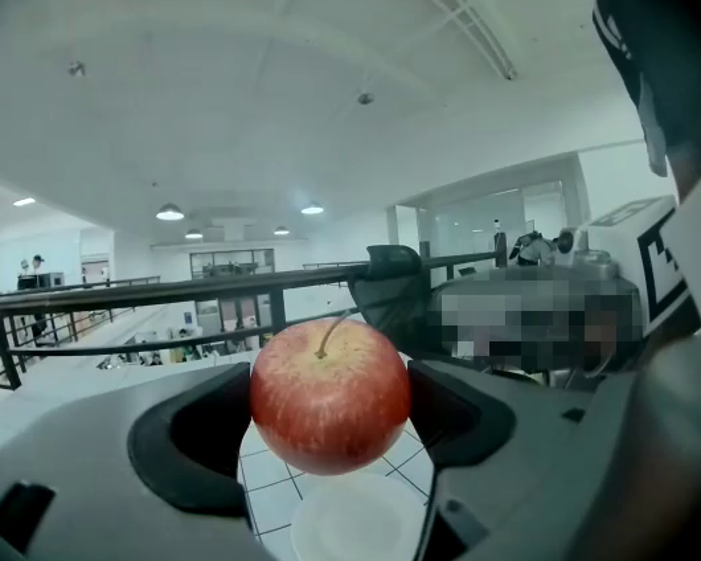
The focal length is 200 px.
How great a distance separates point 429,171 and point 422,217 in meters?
1.863

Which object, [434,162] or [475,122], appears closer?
[475,122]

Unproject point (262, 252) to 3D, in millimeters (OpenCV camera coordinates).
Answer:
(-2996, -952, 6322)

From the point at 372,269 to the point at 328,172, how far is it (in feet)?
14.607

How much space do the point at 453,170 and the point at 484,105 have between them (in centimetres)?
110.4

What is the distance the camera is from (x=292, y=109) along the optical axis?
235.2cm

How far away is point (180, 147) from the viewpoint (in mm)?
2332

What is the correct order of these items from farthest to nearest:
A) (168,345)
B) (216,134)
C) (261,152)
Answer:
1. (261,152)
2. (216,134)
3. (168,345)

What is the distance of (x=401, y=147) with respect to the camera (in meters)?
3.244

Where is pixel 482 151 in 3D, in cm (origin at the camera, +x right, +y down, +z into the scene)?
(194.5, -180.6, 227.7)

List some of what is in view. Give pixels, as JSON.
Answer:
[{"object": "red apple", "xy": [329, 392]}, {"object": "small white plate", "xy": [353, 544]}]

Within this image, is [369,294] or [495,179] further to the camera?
[495,179]

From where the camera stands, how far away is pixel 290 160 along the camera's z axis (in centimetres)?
371.5

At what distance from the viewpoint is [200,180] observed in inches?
137.78

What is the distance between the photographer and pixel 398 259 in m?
1.001

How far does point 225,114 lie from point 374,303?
3.476 meters

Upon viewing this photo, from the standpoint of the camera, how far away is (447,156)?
8.875ft

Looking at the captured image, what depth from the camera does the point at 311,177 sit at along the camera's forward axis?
15.010ft
